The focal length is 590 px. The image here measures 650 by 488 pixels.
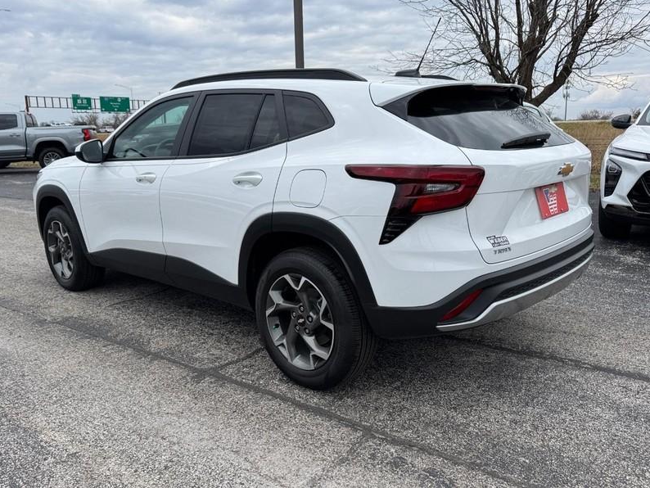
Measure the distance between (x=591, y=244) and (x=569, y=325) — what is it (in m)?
0.81

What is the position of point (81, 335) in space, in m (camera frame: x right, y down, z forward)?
(-1.74, 0.65, 4.21)

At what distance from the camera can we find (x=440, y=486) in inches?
96.2

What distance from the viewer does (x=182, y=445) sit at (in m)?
2.78

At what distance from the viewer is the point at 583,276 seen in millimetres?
5434

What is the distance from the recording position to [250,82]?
3.71 metres

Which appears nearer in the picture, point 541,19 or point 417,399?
point 417,399

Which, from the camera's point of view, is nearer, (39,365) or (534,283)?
(534,283)

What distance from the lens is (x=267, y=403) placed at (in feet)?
10.4

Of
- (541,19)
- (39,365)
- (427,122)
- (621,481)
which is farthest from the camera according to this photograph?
(541,19)

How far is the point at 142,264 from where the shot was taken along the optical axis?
169 inches

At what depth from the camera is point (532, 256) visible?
3008 mm

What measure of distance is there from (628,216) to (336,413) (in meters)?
4.35

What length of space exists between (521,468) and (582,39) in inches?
452

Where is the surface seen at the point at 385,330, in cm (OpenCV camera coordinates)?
(30, 43, 292)

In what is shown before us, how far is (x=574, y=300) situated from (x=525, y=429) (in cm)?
223

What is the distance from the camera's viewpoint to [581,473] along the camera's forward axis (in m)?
2.52

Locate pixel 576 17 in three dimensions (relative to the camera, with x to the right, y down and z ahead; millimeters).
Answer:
(4928, -4431, 11532)

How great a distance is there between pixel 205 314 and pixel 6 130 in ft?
54.2

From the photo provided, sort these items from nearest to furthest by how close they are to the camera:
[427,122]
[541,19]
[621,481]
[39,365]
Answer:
[621,481] → [427,122] → [39,365] → [541,19]

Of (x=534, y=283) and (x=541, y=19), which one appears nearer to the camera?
(x=534, y=283)

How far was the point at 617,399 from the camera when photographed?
3.13 meters

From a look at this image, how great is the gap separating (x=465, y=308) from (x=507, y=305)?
0.24 meters
